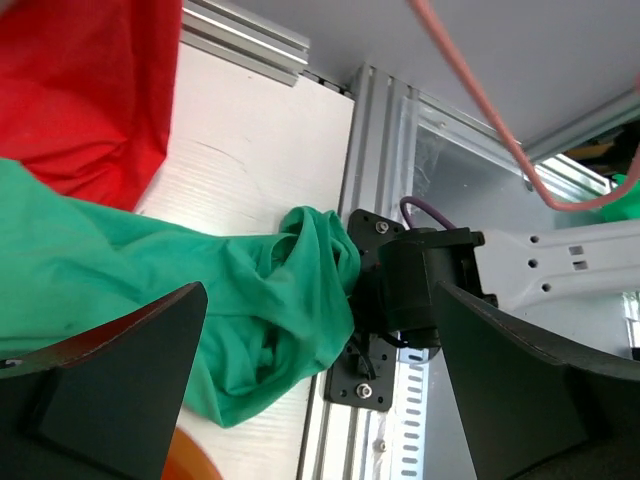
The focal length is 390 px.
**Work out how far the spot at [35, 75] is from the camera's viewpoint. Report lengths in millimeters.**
296 millimeters

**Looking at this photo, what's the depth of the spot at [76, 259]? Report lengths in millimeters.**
227 millimeters

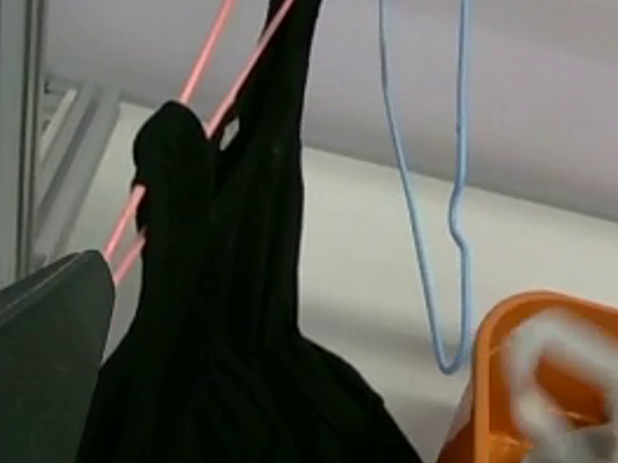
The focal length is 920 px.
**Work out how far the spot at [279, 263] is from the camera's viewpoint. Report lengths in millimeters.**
683 millimeters

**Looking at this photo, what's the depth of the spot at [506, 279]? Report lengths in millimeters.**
891 millimeters

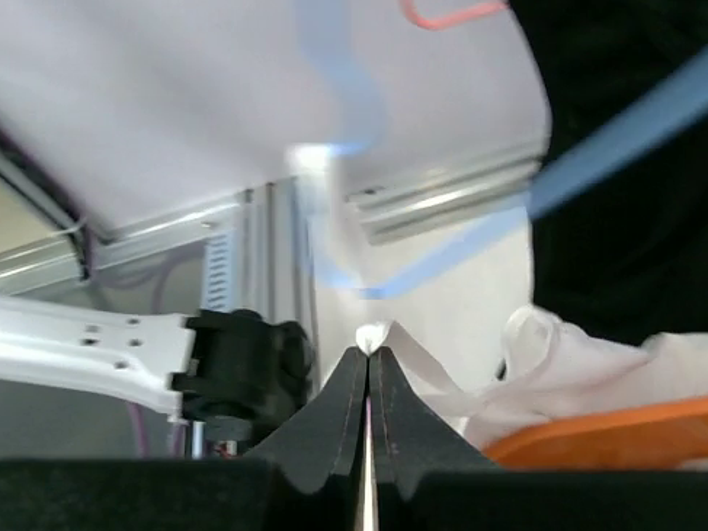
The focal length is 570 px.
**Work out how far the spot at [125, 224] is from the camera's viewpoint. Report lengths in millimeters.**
745 millimeters

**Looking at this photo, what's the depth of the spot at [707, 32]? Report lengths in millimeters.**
310 millimeters

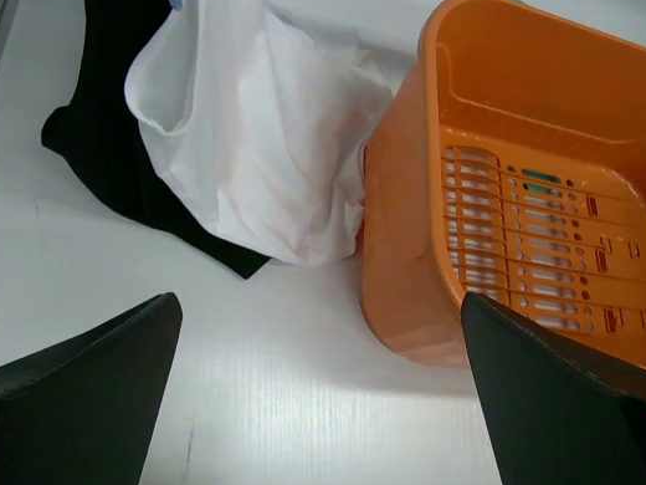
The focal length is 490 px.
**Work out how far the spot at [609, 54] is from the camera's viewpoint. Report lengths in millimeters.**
407 millimeters

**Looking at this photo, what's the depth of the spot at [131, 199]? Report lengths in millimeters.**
374 millimeters

